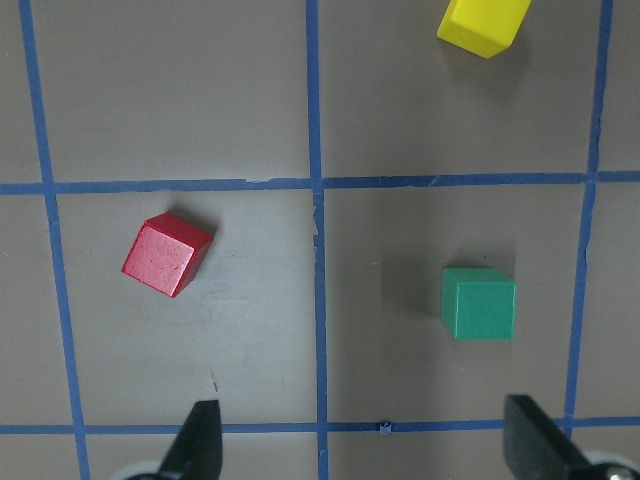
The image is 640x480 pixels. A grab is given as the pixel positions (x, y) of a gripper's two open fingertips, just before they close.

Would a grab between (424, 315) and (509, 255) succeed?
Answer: Yes

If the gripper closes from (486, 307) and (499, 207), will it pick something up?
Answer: No

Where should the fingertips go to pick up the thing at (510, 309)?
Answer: [[448, 339], [497, 256]]

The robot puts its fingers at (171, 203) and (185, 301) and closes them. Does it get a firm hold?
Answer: Yes

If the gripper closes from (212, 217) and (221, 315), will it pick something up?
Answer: No

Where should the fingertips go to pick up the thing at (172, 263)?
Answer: [[134, 232], [208, 271]]

